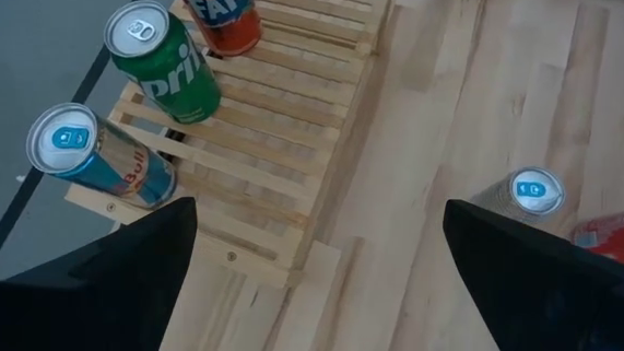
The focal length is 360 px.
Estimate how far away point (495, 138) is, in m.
0.52
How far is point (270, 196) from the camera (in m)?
0.35
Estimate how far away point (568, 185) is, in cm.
48.3
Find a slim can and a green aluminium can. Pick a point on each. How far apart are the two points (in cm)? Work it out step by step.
Slim can: pixel (80, 149), depth ≈ 23.8 cm
Green aluminium can: pixel (155, 55), depth ≈ 27.4 cm
Gap in the image plane ≈ 8.3 cm
Depth gap = 27.4 - 23.8 = 3.6 cm
Distance = √(gap in the image plane² + depth gap²) = √(8.3² + 3.6²) = 9.0 cm
